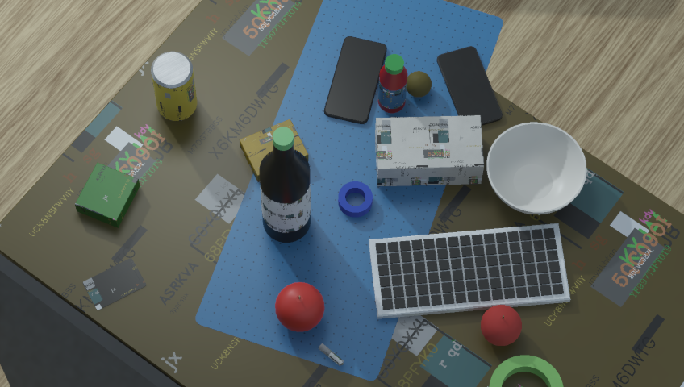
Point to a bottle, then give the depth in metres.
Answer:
(393, 85), 3.012 metres

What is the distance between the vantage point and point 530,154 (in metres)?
3.059

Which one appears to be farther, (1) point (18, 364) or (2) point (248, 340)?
(1) point (18, 364)

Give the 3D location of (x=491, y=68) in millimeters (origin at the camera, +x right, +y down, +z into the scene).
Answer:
(314, -264, 4001)

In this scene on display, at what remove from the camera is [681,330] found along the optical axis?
294.4 centimetres

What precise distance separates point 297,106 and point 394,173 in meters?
0.216

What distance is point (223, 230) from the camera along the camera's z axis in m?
3.008

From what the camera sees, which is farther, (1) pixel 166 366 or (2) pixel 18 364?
(2) pixel 18 364

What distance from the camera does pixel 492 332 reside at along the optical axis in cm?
288.9

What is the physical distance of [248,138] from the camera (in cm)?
304.7

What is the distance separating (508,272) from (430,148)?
0.230m

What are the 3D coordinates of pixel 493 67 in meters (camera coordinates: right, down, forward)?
(0.318, -0.265, 4.002)

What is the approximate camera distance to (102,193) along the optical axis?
3.001 m

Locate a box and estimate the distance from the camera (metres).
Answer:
(428, 151), 2.996 metres

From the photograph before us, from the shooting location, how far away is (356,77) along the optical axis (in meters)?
3.115

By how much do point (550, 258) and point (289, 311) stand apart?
0.423 meters

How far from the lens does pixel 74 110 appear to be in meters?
3.950

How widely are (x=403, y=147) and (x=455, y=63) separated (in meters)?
0.212

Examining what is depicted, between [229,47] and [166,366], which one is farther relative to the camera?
[229,47]
